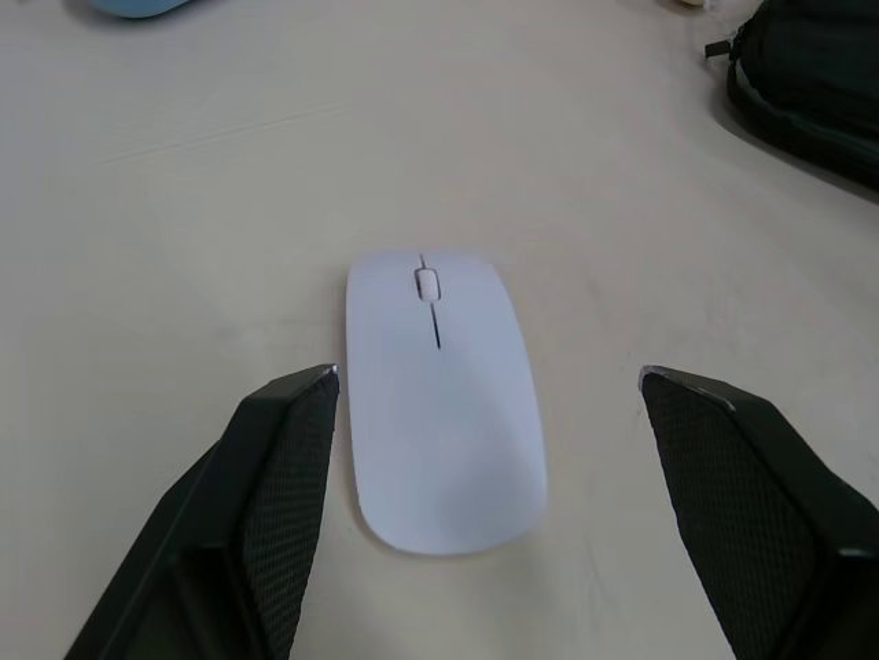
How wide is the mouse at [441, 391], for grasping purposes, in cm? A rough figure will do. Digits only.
6
